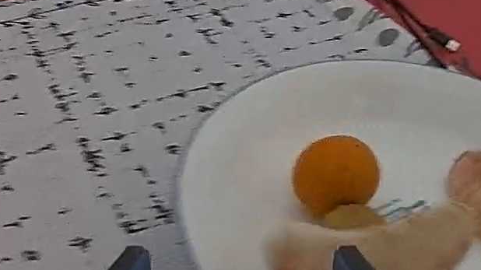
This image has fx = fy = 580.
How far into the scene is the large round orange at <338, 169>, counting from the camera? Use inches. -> 9.6 in
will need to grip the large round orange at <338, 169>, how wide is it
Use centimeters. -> 3.8 cm
